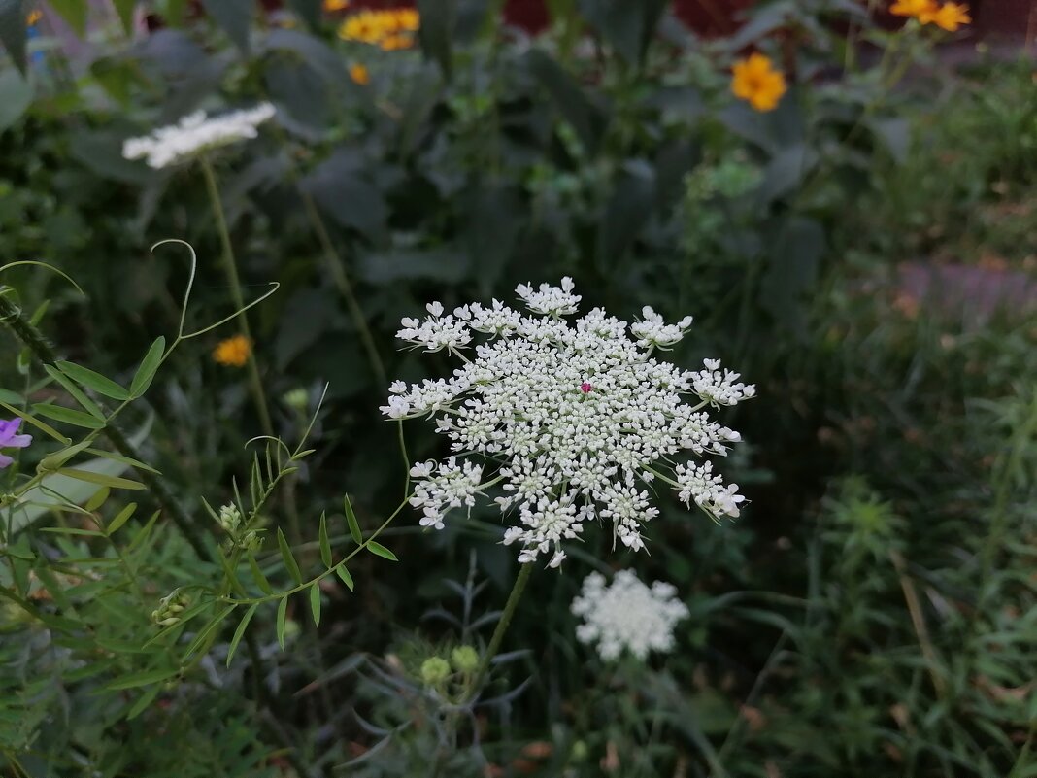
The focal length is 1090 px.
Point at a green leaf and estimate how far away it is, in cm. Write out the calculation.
Position in the image: (100, 478)
Edge pixels: (58, 471), (143, 487)
Size in the image = √((143 - 58)² + (487 - 471)²) = 86 px
Physical size ≈ 2.2 cm
Distance = focal length × physical size / size in the image = 1090 × 2.2 / 86 = 27.9 cm
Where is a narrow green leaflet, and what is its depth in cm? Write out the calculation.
Position in the image: (93, 381)
Edge pixels: (57, 363), (128, 397)
Size in the image = √((128 - 57)² + (397 - 363)²) = 79 px
Physical size ≈ 2.0 cm
Distance = focal length × physical size / size in the image = 1090 × 2.0 / 79 = 27.6 cm
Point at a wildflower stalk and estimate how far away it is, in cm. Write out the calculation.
Position in the image: (237, 294)
Edge pixels: (203, 155), (270, 436)
Size in the image = √((270 - 203)² + (436 - 155)²) = 289 px
Physical size ≈ 12.5 cm
Distance = focal length × physical size / size in the image = 1090 × 12.5 / 289 = 47.1 cm
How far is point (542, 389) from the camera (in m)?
0.304
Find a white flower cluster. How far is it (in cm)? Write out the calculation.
Position in the image: (565, 418)
Edge pixels: (391, 387), (736, 440)
Size in the image = √((736 - 391)² + (440 - 387)²) = 349 px
Physical size ≈ 9.6 cm
Distance = focal length × physical size / size in the image = 1090 × 9.6 / 349 = 30.0 cm
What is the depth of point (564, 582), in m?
0.629
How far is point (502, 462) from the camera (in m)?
0.298
